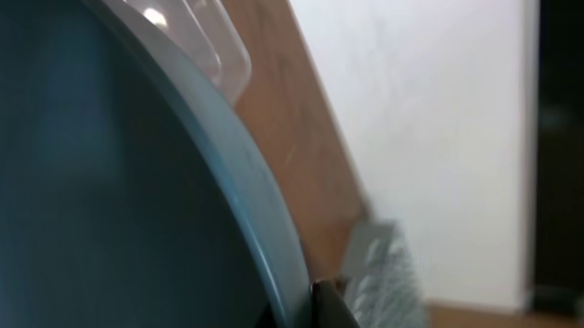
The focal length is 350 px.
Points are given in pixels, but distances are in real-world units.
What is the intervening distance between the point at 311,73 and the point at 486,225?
0.58 meters

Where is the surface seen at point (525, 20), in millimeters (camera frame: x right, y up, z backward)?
(351, 216, -521)

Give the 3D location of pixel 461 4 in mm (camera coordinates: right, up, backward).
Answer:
(259, 243, -534)

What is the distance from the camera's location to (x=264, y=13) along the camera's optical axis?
22.18 inches

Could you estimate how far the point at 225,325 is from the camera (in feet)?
0.36

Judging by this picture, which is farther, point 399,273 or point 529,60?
point 399,273

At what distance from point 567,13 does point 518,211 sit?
1.437 feet

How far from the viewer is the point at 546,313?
3.450ft

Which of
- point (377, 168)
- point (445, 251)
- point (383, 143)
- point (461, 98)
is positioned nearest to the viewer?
point (461, 98)

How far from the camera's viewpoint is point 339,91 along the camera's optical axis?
72.2cm

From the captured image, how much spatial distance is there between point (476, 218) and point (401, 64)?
466mm

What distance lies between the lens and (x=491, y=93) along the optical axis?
0.62m

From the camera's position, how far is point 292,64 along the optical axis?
0.63 metres

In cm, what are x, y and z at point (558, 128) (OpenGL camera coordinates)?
(52.6, 7.0, -67.9)

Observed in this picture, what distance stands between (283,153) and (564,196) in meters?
0.68

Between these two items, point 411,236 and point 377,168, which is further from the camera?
point 411,236

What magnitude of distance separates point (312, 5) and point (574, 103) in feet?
1.69

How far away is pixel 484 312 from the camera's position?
1.11m

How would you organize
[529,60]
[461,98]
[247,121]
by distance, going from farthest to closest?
[461,98] → [529,60] → [247,121]

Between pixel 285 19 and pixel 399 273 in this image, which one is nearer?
pixel 285 19

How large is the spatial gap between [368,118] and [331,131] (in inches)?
3.26

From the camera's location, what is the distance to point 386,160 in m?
0.82

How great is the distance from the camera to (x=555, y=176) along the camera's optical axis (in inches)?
29.90
